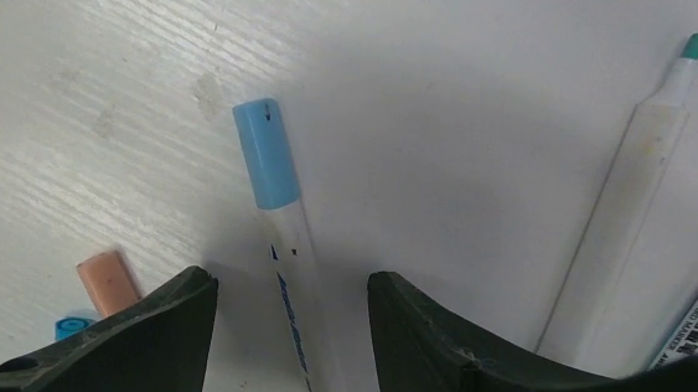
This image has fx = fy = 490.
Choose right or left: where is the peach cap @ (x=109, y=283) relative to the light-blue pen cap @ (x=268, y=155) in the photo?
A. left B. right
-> A
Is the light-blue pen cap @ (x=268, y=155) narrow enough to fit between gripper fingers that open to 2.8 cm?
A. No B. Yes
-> B
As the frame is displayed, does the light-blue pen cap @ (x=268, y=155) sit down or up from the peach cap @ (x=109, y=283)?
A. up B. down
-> A
